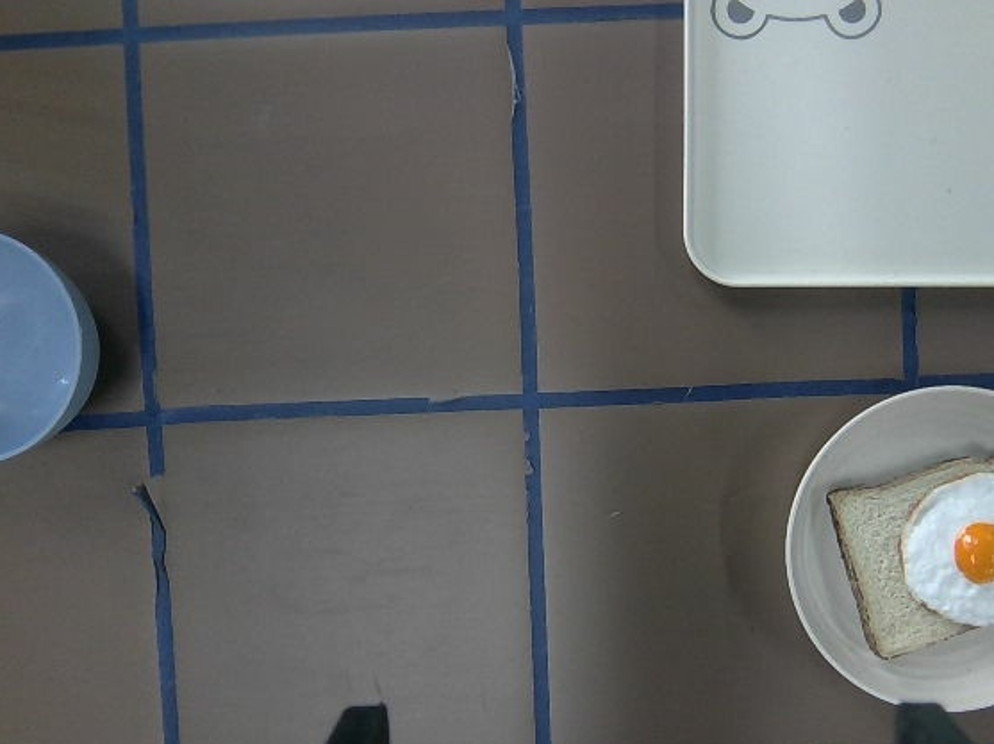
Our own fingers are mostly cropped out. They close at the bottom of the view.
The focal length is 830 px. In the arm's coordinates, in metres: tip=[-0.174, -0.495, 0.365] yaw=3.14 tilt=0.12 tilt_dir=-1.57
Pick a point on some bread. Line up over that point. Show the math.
Bread: at (869, 514)
Going straight down, the gripper lands at: (596, 523)
Gap right in the image ≈ 0.166 m
Gap up in the image ≈ 0.004 m
Image right, in the arm's axes = (cos(yaw), sin(yaw)) = (cos(3.14), sin(3.14)) = (-1.000, 0.002)
Image up, in the arm's axes = (-sin(yaw), cos(yaw)) = (-0.002, -1.000)
Move = gap right · image right + gap up · image up = 0.166 · (-1.000, 0.002) + 0.004 · (-0.002, -1.000) = (-0.166, -0.004) m
Target = tip + move = (-0.174, -0.495) + (-0.166, -0.004) = (-0.340, -0.499) m
Length of the move = √((-0.166)² + (-0.004)²) = 0.166 m
Lined up already (within 0.02 m)? 0.166 ≥ 0.02, so no
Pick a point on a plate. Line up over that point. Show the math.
Plate: at (980, 668)
Going straight down, the gripper lands at: (596, 523)
Gap right in the image ≈ 0.237 m
Gap up in the image ≈ -0.095 m
Image right, in the arm's axes = (cos(yaw), sin(yaw)) = (cos(3.14), sin(3.14)) = (-1.000, 0.002)
Image up, in the arm's axes = (-sin(yaw), cos(yaw)) = (-0.002, -1.000)
Move = gap right · image right + gap up · image up = 0.237 · (-1.000, 0.002) + (-0.095) · (-0.002, -1.000) = (-0.237, 0.095) m
Target = tip + move = (-0.174, -0.495) + (-0.237, 0.095) = (-0.411, -0.400) m
Length of the move = √((-0.237)² + 0.095²) = 0.255 m
Lined up already (within 0.02 m)? 0.255 ≥ 0.02, so no
